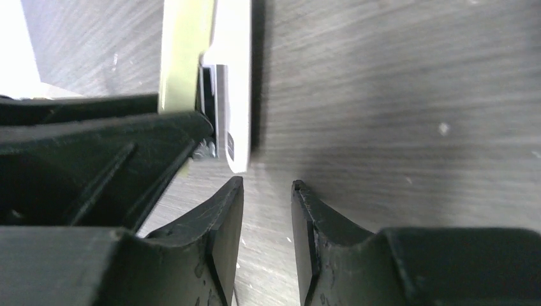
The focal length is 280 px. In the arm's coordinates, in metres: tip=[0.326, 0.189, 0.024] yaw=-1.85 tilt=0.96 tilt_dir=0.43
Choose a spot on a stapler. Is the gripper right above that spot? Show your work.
Stapler: at (194, 53)
Where the gripper would land: (282, 179)
Offset right in the image: about -0.019 m
Offset up in the image: about 0.066 m
Image right, in the arm's axes = (cos(yaw), sin(yaw)) = (cos(-1.85), sin(-1.85)) = (-0.276, -0.961)
Image up, in the arm's axes = (-sin(yaw), cos(yaw)) = (0.961, -0.276)
Move = offset right * image right + offset up * image up = -0.019 * (-0.276, -0.961) + 0.066 * (0.961, -0.276) = (0.069, 0.000) m
Target = tip + move = (0.326, 0.189) + (0.069, 0.000) = (0.395, 0.189) m
Length of the move = sqrt(0.069^2 + 0.000^2) = 0.069 m
Lined up (within 0.02 m)? 0.069 >= 0.02, so no
